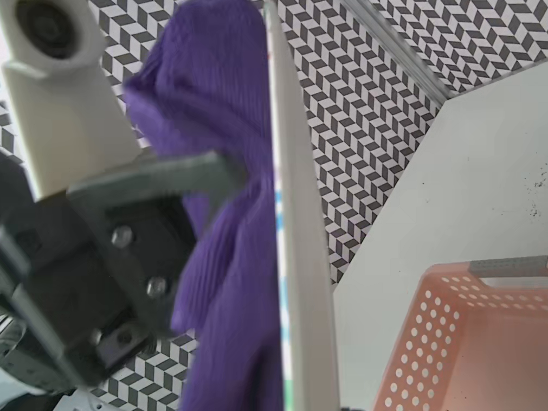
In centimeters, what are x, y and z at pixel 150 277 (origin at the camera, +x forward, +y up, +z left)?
(14.4, -2.7, 4.7)

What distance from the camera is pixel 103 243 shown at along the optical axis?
0.143 meters

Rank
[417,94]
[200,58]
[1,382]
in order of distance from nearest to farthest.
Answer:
[200,58] < [1,382] < [417,94]

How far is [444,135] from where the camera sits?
704mm

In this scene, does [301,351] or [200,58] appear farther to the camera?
[200,58]

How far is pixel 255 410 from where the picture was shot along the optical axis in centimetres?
8.3

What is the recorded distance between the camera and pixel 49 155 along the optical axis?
153 mm

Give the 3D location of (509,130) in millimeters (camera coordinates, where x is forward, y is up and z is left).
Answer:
(540, 107, -363)

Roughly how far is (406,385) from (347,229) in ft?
1.437

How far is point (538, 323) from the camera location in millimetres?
332

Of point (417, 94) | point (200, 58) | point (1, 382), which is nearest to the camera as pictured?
point (200, 58)

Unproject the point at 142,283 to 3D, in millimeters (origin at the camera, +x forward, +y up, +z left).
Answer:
(144, -29, 51)

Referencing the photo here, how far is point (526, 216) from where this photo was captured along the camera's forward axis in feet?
1.386

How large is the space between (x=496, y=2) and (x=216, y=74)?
0.643 m

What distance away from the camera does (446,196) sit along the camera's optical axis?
57.9 centimetres

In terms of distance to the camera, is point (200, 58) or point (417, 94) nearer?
point (200, 58)

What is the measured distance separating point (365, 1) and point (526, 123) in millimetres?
396

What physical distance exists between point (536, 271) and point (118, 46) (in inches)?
27.21

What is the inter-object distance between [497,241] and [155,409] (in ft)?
2.104

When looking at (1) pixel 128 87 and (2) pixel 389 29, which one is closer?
(1) pixel 128 87

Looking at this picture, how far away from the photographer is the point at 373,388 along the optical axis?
0.461 m

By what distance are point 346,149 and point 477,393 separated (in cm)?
51.5

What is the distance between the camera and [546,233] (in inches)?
15.15
